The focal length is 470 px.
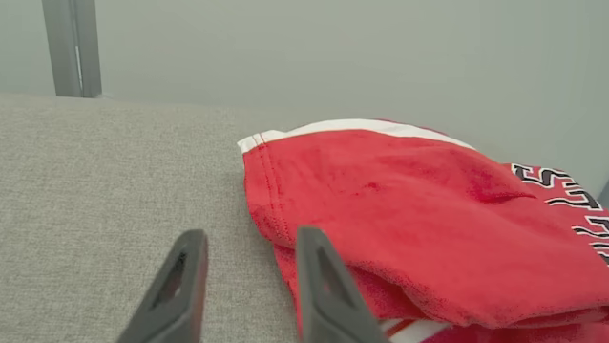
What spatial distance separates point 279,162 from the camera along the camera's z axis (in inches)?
11.11

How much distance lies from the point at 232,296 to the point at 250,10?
552mm

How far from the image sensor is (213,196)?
304 millimetres

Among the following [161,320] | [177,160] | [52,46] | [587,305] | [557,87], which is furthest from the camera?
[557,87]

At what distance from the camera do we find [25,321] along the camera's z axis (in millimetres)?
197

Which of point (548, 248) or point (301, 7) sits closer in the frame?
point (548, 248)

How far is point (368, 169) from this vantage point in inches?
10.34

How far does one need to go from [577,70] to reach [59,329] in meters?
0.845

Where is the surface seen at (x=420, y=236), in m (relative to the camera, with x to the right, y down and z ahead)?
(0.053, 0.030, 0.225)

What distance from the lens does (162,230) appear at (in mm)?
266

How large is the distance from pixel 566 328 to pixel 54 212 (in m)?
0.274

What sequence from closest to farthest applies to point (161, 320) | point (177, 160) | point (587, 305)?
point (161, 320) → point (587, 305) → point (177, 160)

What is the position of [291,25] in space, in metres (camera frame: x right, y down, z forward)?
(-0.020, -0.214, 0.716)

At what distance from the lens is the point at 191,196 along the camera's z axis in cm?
29.9

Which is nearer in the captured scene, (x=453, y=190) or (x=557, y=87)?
(x=453, y=190)

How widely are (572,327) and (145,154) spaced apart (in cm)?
27.5

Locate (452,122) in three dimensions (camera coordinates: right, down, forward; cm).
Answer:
(24.3, -7.8, 83.0)

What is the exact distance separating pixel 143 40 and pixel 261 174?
509mm

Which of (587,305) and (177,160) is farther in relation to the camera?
(177,160)

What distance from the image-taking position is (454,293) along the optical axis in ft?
0.643

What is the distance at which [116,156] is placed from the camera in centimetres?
32.7

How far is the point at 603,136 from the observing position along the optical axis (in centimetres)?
88.0

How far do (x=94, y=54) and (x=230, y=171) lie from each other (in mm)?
481
